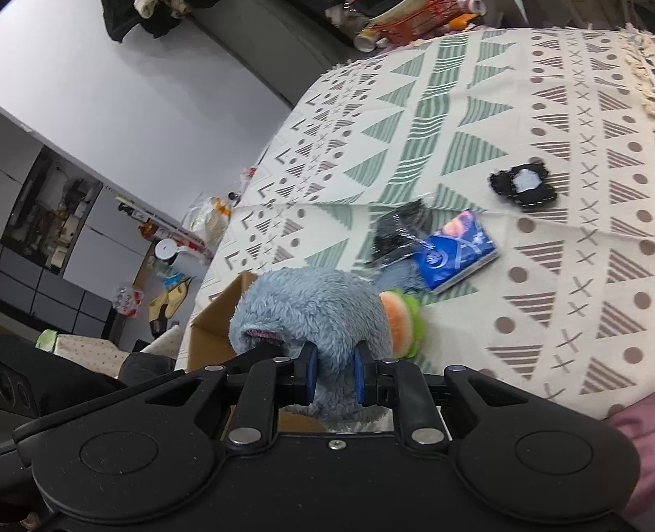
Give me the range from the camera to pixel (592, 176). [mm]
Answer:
212 mm
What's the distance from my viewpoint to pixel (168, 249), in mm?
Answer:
1457 mm
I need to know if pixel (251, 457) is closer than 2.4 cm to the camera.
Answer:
no
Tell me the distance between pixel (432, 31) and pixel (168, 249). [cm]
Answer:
147.0 cm
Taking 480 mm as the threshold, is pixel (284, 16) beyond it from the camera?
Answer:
yes
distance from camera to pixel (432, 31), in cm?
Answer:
48.5 cm
